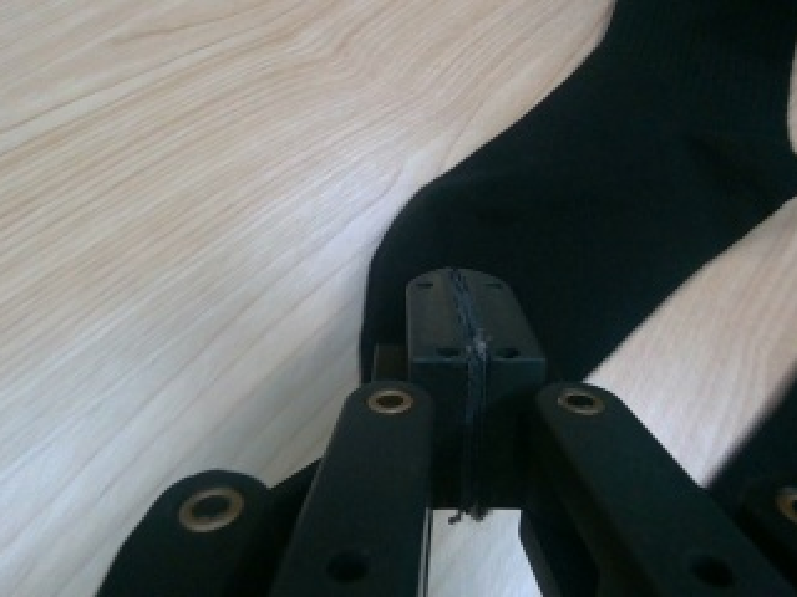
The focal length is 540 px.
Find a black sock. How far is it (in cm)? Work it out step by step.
Position in the image: (646, 165)
Endpoints: (524, 118), (667, 294)
Size in the image = sqrt((667 - 524)^2 + (294 - 118)^2) = 227 px
Real size ≈ 7.4 cm
Depth = focal length * real size / size in the image = 540 * 7.4 / 227 = 17.6 cm
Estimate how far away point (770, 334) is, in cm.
16.3
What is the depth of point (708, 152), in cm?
18.5
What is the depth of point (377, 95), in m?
0.18
